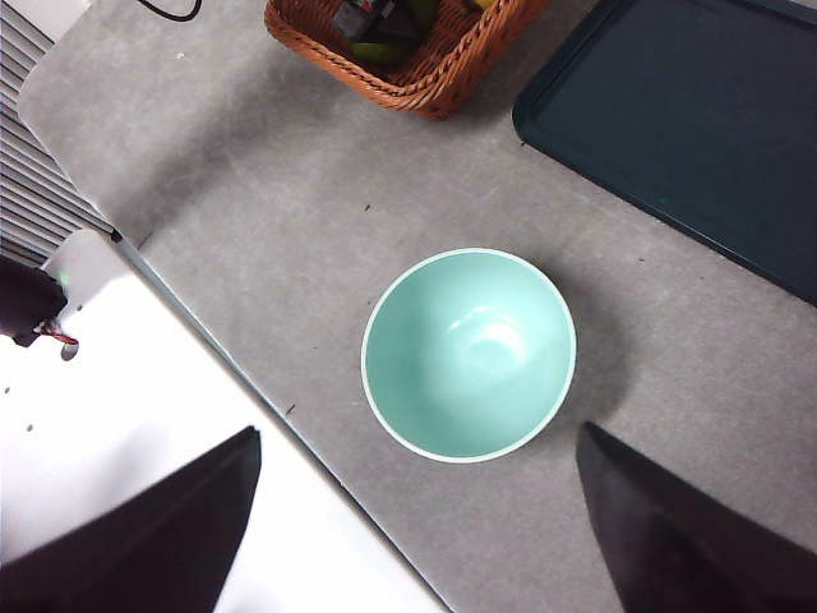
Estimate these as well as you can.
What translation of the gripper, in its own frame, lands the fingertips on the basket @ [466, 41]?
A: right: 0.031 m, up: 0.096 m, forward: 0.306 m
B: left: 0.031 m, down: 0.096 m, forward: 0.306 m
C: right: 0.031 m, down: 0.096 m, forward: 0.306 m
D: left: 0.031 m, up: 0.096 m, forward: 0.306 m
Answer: A
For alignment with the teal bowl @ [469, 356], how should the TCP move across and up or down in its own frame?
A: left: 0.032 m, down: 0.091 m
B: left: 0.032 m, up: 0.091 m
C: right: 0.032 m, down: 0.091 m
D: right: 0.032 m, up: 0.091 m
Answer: C
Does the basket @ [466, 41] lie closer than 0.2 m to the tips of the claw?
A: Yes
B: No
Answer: B
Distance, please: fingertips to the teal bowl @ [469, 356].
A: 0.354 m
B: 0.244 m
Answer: B
